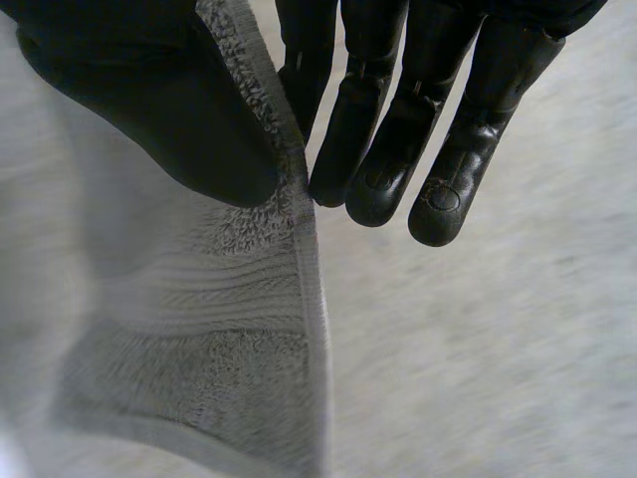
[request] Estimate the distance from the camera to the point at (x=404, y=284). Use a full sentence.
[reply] Relative to the camera, the point at (x=404, y=284) sits at a depth of 60.2 centimeters.
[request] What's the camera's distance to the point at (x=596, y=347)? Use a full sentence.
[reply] The point at (x=596, y=347) lies at roughly 64.1 centimeters from the camera.
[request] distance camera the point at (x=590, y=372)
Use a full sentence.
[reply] The point at (x=590, y=372) is at a depth of 63.5 centimeters.
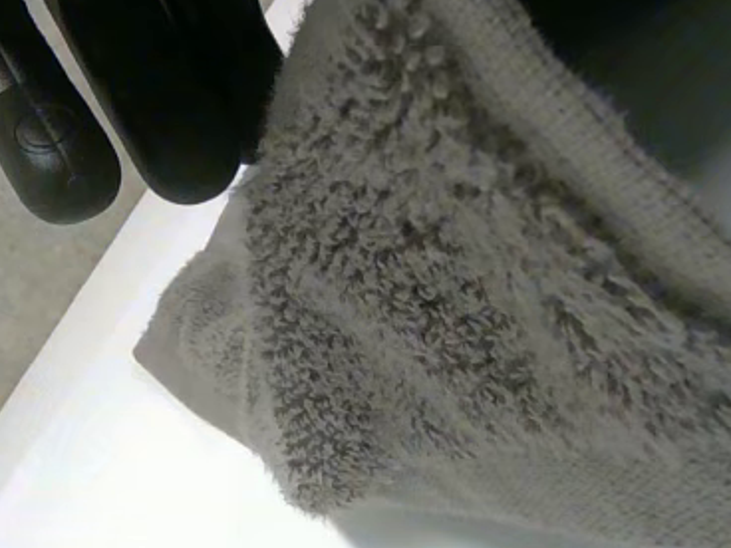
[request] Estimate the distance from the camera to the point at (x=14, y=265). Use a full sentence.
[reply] Relative to the camera, the point at (x=14, y=265) sits at a depth of 62.2 centimeters.
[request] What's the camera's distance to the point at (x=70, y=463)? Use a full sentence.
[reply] The point at (x=70, y=463) lies at roughly 47.1 centimeters from the camera.
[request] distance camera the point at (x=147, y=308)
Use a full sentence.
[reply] The point at (x=147, y=308) is at a depth of 50.9 centimeters.
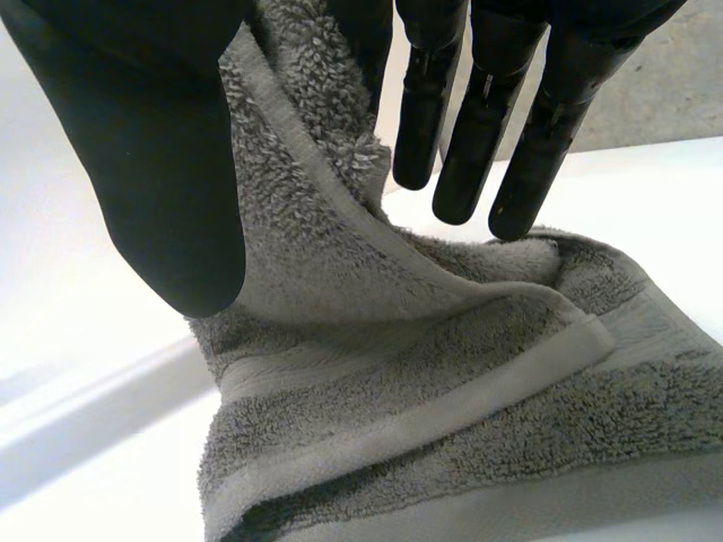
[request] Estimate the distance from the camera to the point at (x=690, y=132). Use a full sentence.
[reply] Relative to the camera, the point at (x=690, y=132) sits at a depth of 55.8 centimeters.
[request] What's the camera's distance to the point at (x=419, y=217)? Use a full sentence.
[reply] The point at (x=419, y=217) lies at roughly 64.4 centimeters from the camera.
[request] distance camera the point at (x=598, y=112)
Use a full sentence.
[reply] The point at (x=598, y=112) is at a depth of 63.3 centimeters.
